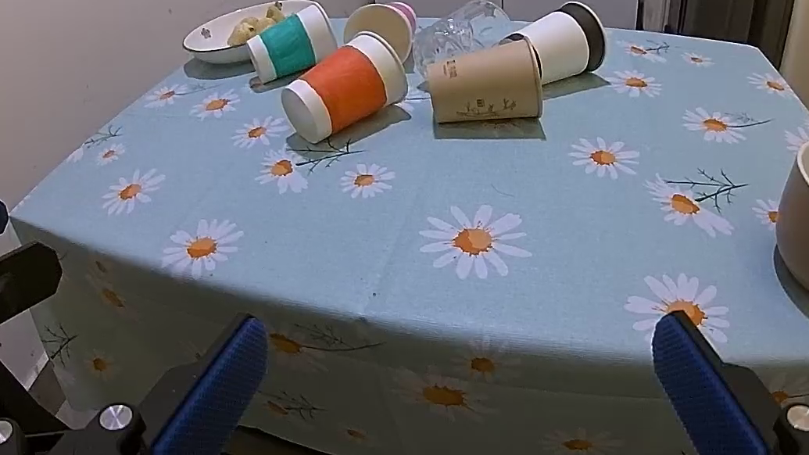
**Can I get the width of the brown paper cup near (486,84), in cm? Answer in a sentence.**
Side to side, the width of the brown paper cup near (486,84) is about 5.7 centimetres.

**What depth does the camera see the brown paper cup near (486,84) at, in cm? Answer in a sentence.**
The camera sees the brown paper cup near (486,84) at a depth of 37.2 centimetres.

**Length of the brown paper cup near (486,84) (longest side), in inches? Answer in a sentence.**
Measured end to end, the brown paper cup near (486,84) is approximately 3.5 inches.

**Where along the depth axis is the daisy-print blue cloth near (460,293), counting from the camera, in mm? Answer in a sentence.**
From where the picture was taken, the daisy-print blue cloth near (460,293) is about 261 millimetres away.

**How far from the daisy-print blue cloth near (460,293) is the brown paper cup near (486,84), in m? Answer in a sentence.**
The distance separating the brown paper cup near (486,84) and the daisy-print blue cloth near (460,293) is roughly 0.179 metres.

